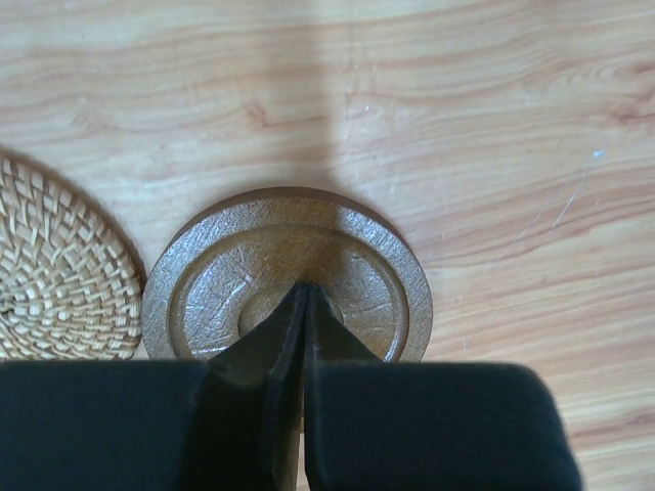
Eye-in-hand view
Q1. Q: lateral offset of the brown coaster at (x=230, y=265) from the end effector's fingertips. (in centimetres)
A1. left by 2.6

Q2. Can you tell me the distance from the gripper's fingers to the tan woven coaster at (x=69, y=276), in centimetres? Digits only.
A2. 8.5

